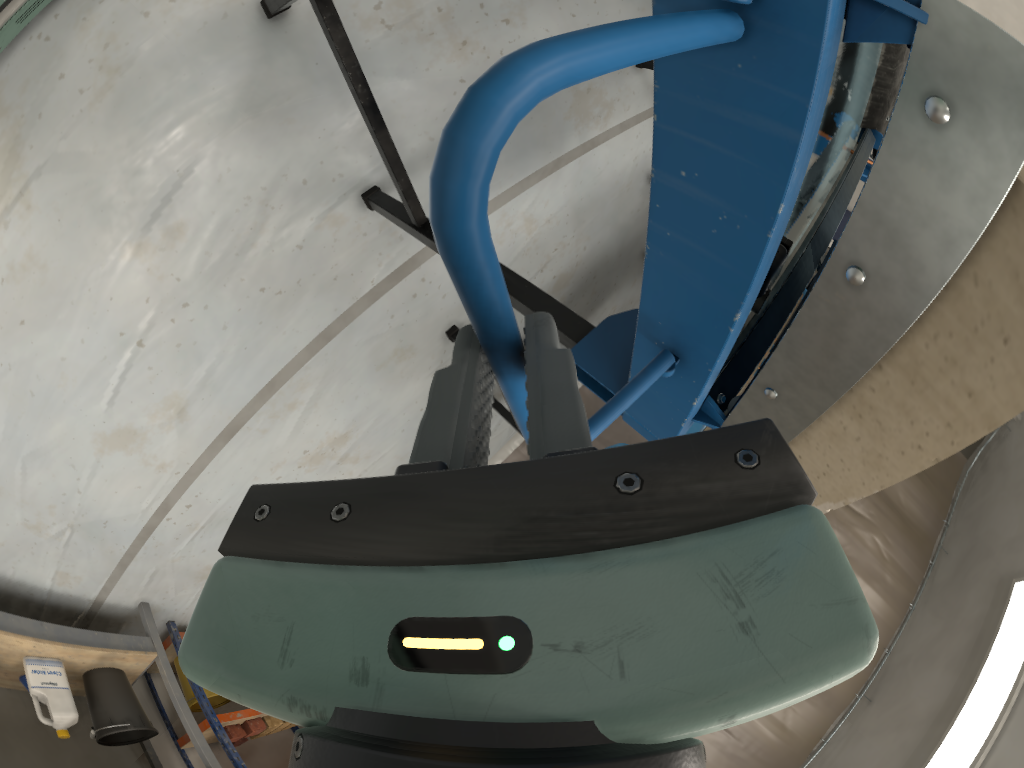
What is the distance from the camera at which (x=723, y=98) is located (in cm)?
12.4

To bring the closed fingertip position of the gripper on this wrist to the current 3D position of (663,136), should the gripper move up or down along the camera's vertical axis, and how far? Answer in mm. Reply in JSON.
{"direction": "up", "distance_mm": 112}

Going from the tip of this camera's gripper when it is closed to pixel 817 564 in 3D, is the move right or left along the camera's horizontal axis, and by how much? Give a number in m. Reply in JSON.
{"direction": "right", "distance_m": 0.042}

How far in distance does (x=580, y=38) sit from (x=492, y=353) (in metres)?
0.097

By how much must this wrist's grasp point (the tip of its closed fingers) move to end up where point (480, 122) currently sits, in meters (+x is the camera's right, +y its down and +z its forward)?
(-0.005, -0.036, -0.084)

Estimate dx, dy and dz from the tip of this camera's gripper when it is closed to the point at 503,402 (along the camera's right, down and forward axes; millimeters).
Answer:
(-42, 111, 1866)

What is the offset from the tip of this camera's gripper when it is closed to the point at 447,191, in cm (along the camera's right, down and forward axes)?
(-1.3, -2.4, -7.5)

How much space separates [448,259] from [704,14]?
0.387 ft

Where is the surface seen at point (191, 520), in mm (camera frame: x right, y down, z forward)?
(-1084, 462, 970)

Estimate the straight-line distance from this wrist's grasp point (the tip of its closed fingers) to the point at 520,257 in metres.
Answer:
1.325

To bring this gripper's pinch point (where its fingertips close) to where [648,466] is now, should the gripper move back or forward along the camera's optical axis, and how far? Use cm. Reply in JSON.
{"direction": "back", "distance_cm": 9.1}

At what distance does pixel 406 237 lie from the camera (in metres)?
1.008

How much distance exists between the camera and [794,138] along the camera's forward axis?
11.2 centimetres

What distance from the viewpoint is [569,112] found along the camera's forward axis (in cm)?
107.4

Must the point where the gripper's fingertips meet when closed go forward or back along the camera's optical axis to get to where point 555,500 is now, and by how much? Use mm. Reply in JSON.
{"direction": "back", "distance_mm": 93}

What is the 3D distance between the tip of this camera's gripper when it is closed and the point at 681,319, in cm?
17.5

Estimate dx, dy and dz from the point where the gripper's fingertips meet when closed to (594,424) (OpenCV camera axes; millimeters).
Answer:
(59, 45, 122)

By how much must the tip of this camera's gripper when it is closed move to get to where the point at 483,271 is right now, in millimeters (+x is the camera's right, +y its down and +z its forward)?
(-6, -11, -55)

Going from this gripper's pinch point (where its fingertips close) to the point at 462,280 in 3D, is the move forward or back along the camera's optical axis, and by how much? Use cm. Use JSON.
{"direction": "back", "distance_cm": 5.4}
